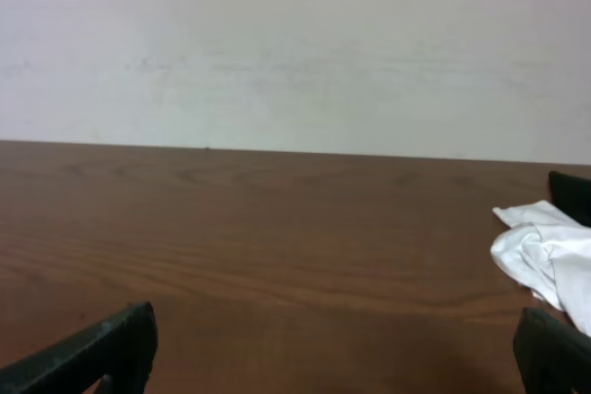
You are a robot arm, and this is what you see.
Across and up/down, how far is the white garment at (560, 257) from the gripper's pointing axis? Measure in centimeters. right: 21.9 cm, then down: 12.7 cm
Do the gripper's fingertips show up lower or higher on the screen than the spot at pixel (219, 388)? higher
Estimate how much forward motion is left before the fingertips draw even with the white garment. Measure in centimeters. 23.0 cm
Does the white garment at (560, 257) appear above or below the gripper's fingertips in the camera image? above
